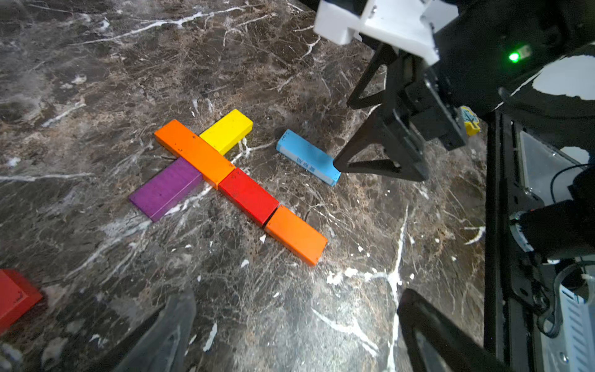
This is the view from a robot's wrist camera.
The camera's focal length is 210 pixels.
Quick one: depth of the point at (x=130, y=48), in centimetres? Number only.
28.8

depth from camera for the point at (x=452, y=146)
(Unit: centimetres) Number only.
16.0

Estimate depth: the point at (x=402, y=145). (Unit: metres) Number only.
0.152

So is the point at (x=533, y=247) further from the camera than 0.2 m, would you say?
yes

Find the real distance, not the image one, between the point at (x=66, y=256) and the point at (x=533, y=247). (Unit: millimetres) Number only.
525

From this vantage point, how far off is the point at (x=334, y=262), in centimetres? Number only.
22.4

